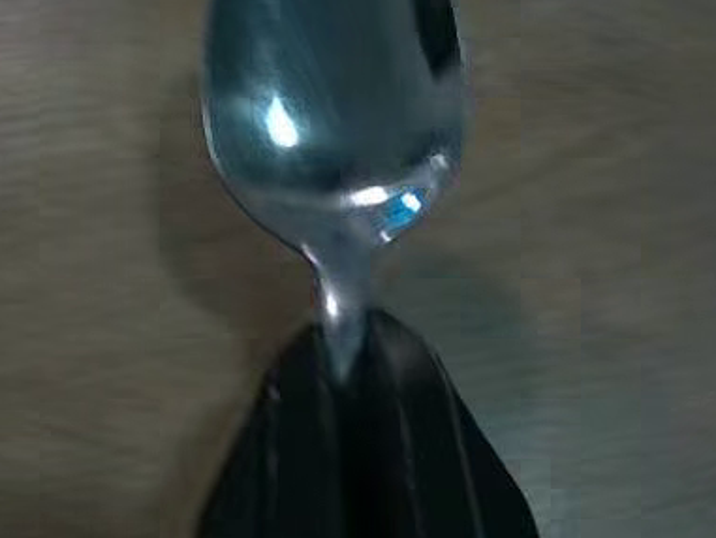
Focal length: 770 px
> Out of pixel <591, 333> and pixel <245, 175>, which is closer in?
pixel <245, 175>
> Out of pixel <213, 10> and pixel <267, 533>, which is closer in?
pixel <267, 533>
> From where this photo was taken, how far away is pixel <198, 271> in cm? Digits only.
11.7
